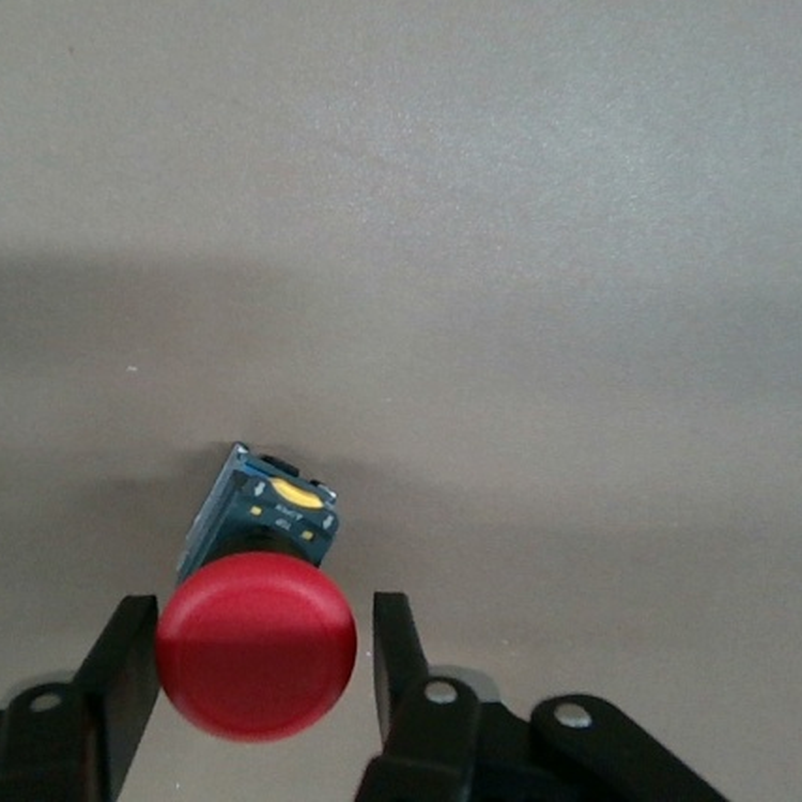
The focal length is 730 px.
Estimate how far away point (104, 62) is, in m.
0.18
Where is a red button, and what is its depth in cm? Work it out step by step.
Pixel: (258, 632)
Opposite edges: (156, 647), (355, 647)
Apparent size = 355 − 156 = 199 px
True size ≈ 3.7 cm
Depth = focal length × true size / apparent size = 730 × 3.7 / 199 = 13.6 cm
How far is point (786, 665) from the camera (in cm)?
23.2
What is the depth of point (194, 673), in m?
0.13
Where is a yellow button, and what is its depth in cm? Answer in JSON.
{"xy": [288, 491], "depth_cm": 17.6}
